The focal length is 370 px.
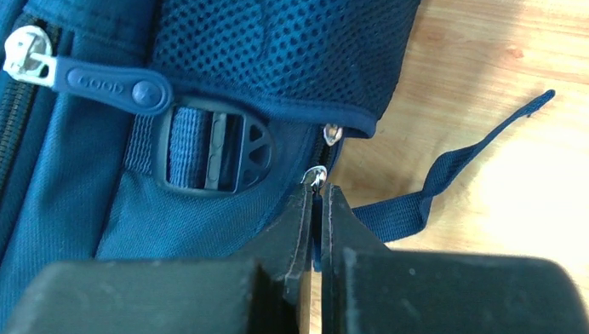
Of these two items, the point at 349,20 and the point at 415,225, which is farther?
the point at 415,225

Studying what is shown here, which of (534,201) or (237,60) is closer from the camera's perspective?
(237,60)

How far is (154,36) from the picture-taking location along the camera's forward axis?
0.11 m

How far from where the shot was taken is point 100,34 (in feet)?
0.34

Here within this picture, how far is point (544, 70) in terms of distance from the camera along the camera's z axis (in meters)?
0.19

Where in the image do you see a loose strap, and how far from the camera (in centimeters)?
(470, 154), 20.1 centimeters

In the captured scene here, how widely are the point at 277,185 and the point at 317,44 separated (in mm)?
55

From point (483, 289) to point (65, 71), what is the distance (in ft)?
0.35

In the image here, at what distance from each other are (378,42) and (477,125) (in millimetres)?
100

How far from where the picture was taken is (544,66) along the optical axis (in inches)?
7.31

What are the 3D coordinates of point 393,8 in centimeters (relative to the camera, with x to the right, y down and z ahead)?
(3.8, -6.1, 13.6)

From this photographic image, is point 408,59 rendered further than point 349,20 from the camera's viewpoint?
Yes

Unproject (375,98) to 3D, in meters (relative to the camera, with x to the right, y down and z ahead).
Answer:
(0.035, -0.029, 0.153)

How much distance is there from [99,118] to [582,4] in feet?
0.76

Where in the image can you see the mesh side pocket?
(283, 26)

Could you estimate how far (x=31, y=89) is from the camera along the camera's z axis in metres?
0.10

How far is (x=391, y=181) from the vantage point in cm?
22.5

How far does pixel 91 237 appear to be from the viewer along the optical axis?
0.413ft

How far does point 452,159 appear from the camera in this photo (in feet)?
0.67
